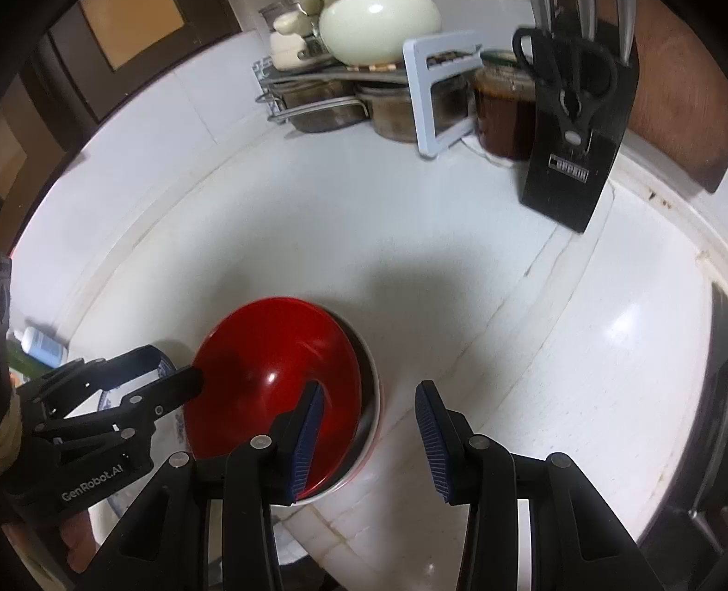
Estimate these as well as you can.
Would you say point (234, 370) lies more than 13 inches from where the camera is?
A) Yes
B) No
B
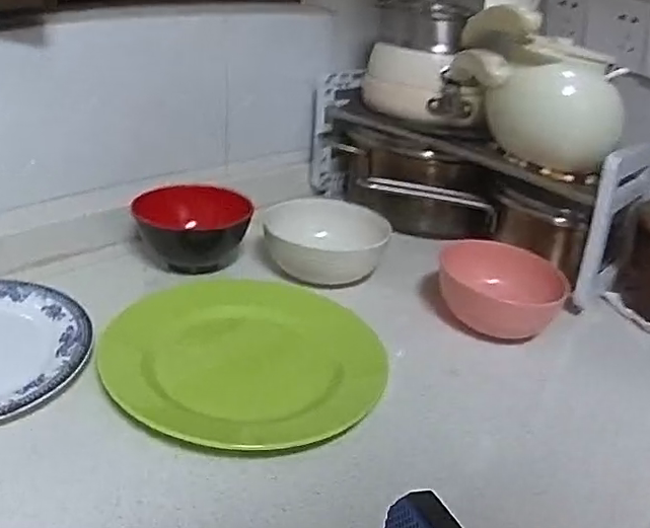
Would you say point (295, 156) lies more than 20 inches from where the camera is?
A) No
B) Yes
B
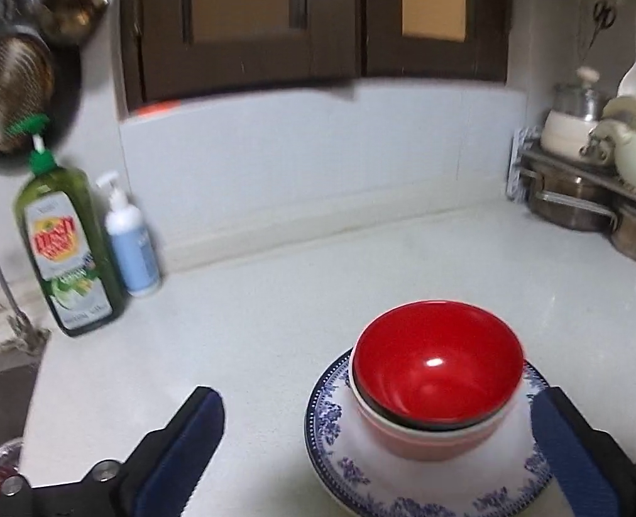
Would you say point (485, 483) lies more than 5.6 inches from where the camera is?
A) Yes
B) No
A
